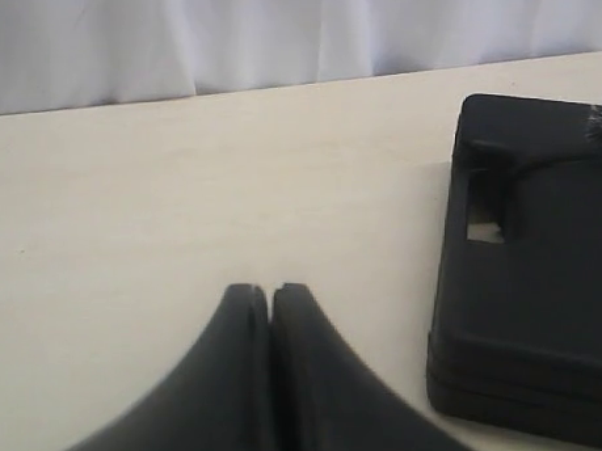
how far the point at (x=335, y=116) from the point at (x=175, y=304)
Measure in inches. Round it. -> about 12 inches
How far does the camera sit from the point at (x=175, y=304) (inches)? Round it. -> about 16 inches
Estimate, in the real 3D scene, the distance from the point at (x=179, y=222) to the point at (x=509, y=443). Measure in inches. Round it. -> about 11 inches
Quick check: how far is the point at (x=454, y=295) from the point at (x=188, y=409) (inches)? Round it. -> about 11 inches
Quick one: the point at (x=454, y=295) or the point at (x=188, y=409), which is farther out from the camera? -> the point at (x=454, y=295)
